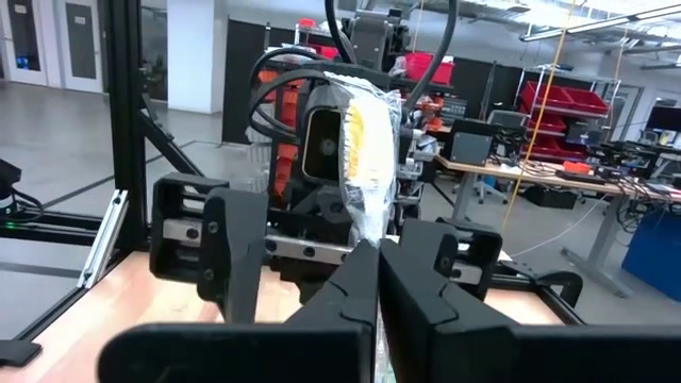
Relative to the camera, is the point at (203,240) nearer than the wrapped toothbrush seen at (362,160)?
[A] Yes
[B] No
Answer: [B]
Give me the direct distance from the point at (541,16) to the point at (347,164).
[A] 5.66 m
[B] 11.57 m
[C] 2.76 m
Answer: [A]
I want to know how far the point at (347,164) is from the camera.
[A] 0.07 m
[B] 0.20 m
[C] 0.12 m
Answer: [C]
